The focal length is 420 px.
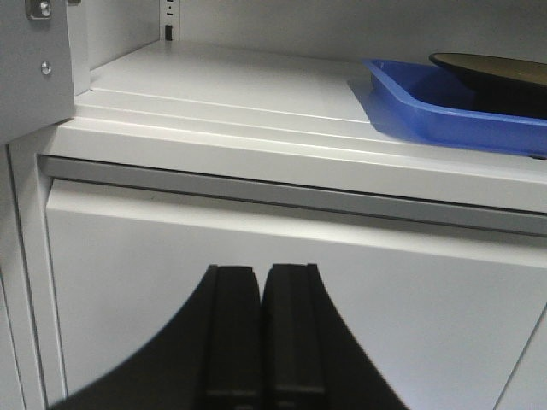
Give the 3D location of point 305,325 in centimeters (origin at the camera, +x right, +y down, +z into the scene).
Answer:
(0.8, 2.7, 8.3)

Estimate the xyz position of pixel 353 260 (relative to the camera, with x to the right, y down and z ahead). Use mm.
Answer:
(74, 61, 347)

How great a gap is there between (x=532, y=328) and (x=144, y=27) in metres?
0.60

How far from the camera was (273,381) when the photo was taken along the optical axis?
2.74 inches

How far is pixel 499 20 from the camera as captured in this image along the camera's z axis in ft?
2.27

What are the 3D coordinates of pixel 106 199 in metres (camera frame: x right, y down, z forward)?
(-0.126, 0.011, 0.340)

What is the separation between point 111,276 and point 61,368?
0.12 metres

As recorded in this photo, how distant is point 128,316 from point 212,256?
0.10 metres

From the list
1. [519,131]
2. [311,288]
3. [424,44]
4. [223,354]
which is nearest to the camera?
[223,354]

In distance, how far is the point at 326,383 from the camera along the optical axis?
69mm

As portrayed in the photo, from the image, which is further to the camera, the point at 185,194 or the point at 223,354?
the point at 185,194

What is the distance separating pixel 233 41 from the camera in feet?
2.41

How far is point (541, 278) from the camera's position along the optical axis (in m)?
0.35

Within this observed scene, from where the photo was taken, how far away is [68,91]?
0.994 feet

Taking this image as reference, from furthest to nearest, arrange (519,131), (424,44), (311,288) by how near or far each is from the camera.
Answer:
(424,44) → (519,131) → (311,288)

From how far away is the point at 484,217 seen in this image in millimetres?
331

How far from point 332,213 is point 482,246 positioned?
0.12 metres

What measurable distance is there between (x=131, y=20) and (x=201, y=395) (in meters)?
0.59

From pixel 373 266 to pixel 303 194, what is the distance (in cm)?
8.6

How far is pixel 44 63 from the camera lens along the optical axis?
0.890 ft

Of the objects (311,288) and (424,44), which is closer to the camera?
(311,288)

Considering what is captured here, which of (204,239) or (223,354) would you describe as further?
(204,239)

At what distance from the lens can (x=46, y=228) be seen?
34.6cm
